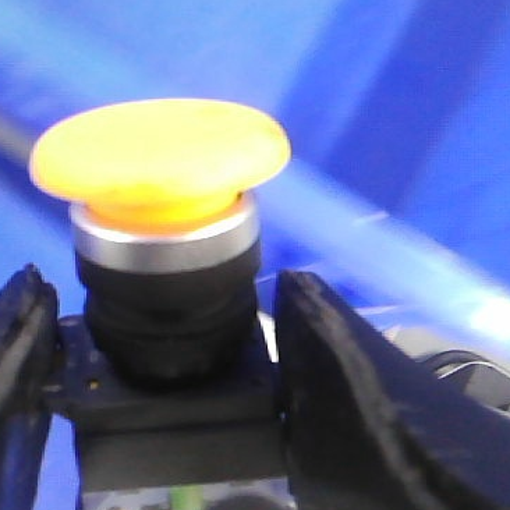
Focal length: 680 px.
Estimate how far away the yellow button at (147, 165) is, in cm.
9.3
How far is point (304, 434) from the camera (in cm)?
8.9
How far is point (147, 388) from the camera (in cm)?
9.5
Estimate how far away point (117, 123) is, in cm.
9.5
